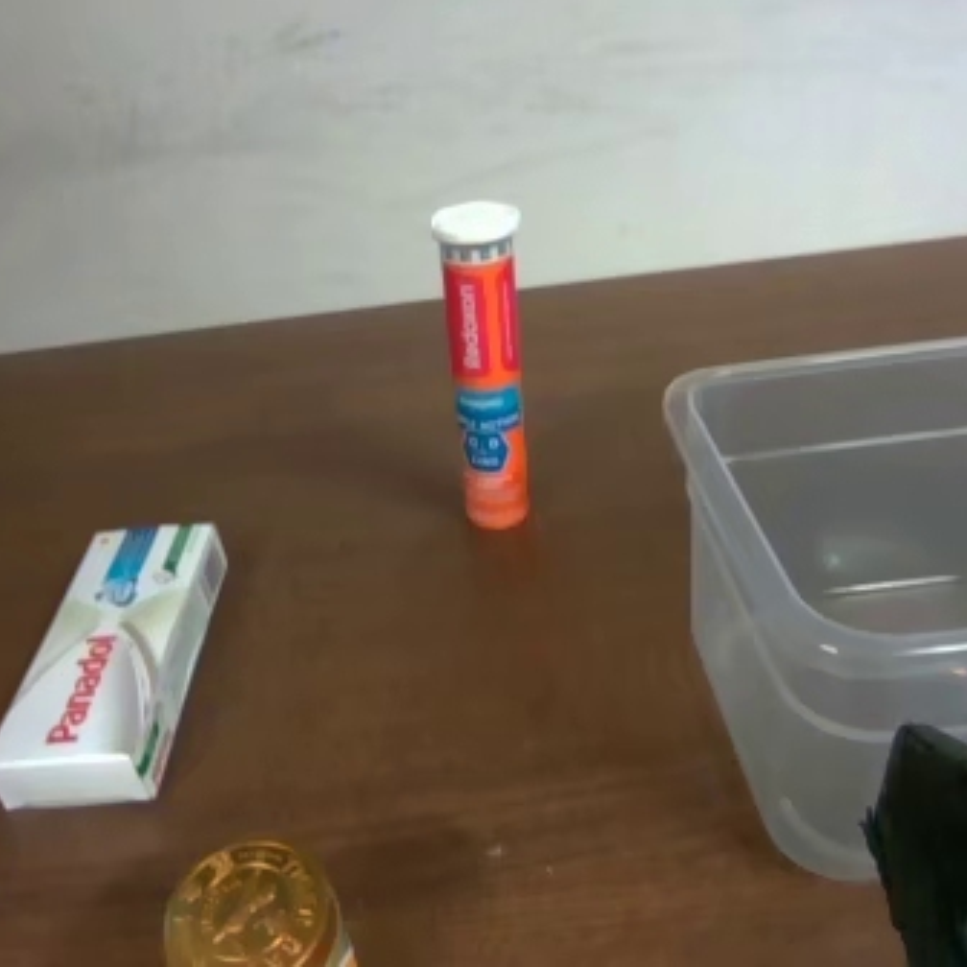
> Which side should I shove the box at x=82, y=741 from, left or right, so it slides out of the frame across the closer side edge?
right
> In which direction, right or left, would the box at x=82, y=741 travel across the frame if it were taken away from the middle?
left
